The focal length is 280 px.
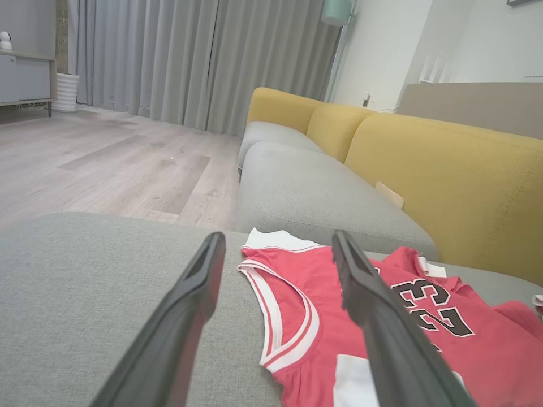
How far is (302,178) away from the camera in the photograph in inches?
38.06

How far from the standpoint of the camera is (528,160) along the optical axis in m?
0.652

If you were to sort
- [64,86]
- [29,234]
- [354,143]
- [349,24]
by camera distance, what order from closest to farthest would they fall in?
[29,234], [354,143], [64,86], [349,24]

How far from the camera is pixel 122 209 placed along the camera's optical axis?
3.981 ft

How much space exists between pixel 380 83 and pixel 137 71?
279.4 cm

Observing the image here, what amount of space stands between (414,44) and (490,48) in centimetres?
43.1

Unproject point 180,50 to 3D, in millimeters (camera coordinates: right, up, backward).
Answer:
(-1069, 1795, -3299)

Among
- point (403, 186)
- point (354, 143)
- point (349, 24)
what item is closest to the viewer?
point (403, 186)

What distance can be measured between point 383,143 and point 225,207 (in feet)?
2.805

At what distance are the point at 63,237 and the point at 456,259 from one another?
907mm

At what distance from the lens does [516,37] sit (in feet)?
4.367

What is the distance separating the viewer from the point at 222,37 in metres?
3.294

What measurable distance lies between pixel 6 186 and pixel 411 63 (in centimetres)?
226.9

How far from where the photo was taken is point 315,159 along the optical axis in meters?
1.377

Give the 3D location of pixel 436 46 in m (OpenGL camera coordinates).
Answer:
(1.040, 0.989, -1.720)

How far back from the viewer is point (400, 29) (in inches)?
77.10

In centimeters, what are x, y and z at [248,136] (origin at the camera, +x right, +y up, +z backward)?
(-16.1, 47.3, -198.6)

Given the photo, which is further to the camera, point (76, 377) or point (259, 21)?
point (259, 21)

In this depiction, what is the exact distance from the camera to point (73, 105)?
2.798 meters

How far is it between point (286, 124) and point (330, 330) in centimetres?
273.2

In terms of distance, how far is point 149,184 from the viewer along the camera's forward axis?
1.554m

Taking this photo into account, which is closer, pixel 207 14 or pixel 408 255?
pixel 408 255

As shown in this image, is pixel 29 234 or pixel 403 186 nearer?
pixel 29 234
